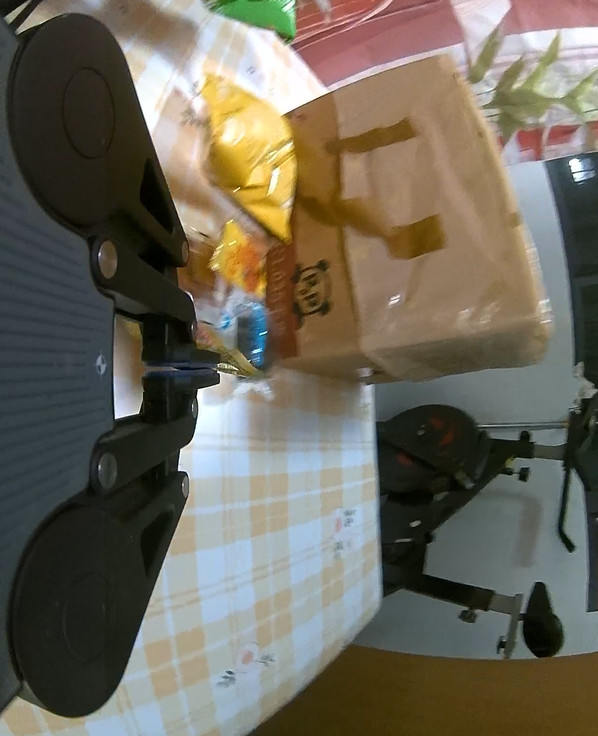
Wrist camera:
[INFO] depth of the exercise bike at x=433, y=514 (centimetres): 97.6
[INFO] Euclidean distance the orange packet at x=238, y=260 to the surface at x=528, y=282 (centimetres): 20.1
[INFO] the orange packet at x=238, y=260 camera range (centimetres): 25.5
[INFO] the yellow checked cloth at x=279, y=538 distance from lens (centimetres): 27.6
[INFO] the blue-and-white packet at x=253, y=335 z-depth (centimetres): 24.1
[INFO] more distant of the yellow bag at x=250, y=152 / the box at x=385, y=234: box
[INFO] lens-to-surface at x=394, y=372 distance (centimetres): 30.8
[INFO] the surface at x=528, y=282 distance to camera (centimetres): 18.4
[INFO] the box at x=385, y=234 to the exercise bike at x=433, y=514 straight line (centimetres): 97.5
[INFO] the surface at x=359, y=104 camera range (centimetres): 27.8
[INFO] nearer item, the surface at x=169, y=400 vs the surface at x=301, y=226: surface at x=169, y=400
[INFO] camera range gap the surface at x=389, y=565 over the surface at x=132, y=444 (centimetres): 92.1
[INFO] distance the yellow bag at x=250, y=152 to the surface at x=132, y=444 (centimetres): 21.9
